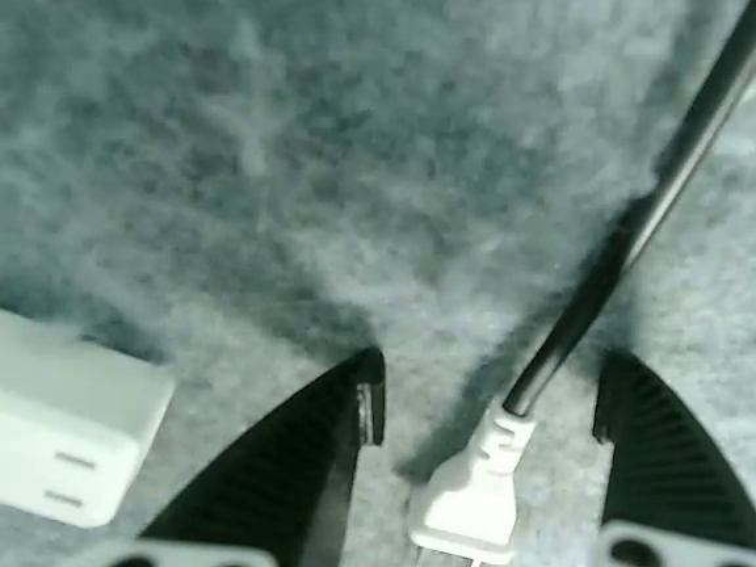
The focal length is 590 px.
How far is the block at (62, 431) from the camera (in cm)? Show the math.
Actual span: about 3.5 cm
Endpoints: (37, 513), (90, 341)
Span in the image = sqrt((90 - 37)^2 + (513 - 341)^2) = 180 px
Depth = focal length * actual span / span in the image = 590 * 3.5 / 180 = 11.5 cm
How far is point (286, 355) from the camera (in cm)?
11.6
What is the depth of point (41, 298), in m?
0.110
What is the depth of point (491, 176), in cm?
9.5
